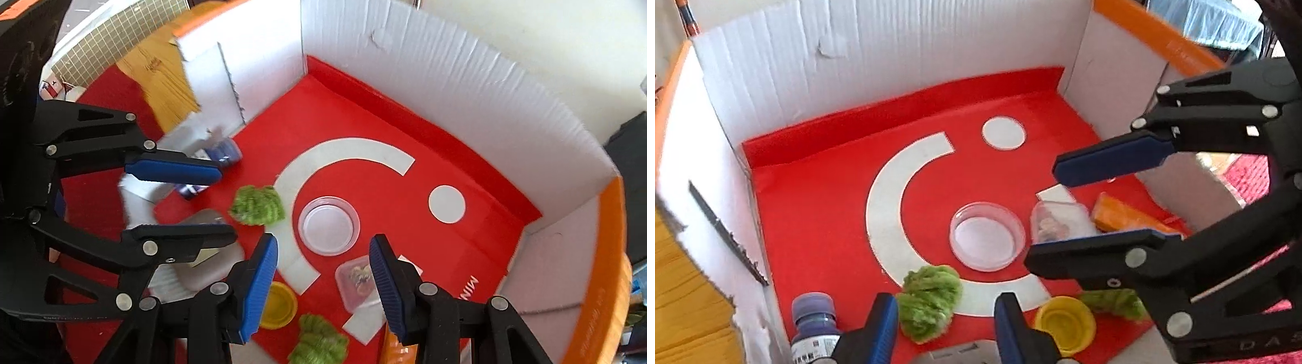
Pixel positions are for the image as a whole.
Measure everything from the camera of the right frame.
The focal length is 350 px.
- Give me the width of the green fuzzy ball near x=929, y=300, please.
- I'd say 2.7 cm.
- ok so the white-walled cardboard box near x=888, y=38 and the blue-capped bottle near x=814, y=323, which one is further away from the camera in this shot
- The white-walled cardboard box sits farther back.
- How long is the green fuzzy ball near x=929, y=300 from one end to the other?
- I'd put the green fuzzy ball near x=929, y=300 at 3.8 cm.
